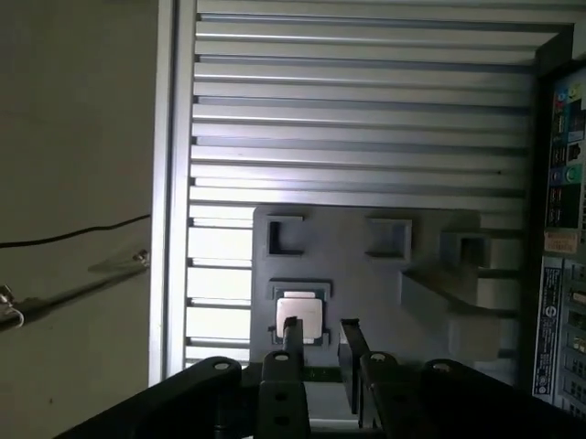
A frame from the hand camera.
What is the depth value of the point at (416, 283)?
30.7 cm.
Could you work out the distance between the point at (562, 134) and the point at (81, 377)?
144.7 cm.
Along the viewing direction, how far away is the point at (562, 134)?
31.1 cm.
How far apart are the point at (416, 283) and the point at (100, 320) in real space, point to point?
120.0 cm.
Range to the point at (262, 107)?
35.0 cm.
Please report the distance between the lens and the point at (557, 135).
31.7 cm.
